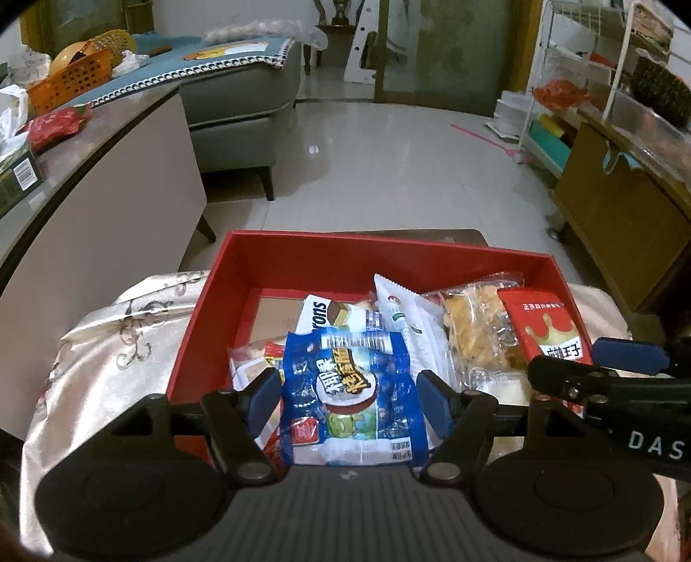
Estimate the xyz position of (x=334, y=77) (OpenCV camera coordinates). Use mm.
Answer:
(-87, -1537, 1830)

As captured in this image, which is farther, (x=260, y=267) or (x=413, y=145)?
(x=413, y=145)

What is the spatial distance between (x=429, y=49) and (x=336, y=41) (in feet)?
3.636

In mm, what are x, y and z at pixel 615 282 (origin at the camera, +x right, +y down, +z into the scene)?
(577, -39, 512)

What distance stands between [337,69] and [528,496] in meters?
2.643

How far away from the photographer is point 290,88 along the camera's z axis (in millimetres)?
636

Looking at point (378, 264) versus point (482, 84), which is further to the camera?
point (482, 84)

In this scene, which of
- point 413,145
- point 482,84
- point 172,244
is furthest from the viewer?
point 482,84

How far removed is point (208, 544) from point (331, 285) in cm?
25.1

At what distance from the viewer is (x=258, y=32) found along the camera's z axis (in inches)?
28.10

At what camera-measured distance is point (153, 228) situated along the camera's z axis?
1.431 ft

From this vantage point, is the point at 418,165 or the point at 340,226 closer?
the point at 340,226

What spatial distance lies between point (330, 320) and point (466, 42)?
5.739ft

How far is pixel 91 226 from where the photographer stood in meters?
0.279

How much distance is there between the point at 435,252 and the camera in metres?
0.248

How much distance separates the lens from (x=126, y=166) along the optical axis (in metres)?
0.335

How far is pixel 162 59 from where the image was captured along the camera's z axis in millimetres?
659

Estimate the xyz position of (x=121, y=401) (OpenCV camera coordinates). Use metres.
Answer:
(-0.190, 0.085, 0.211)

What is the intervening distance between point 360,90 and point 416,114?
501mm

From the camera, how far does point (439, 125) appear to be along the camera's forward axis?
1.276 metres

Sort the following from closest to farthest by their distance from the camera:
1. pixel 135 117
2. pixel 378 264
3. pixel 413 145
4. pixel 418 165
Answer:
1. pixel 378 264
2. pixel 135 117
3. pixel 418 165
4. pixel 413 145

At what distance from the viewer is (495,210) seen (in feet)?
2.819

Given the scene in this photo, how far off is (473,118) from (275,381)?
175.1cm
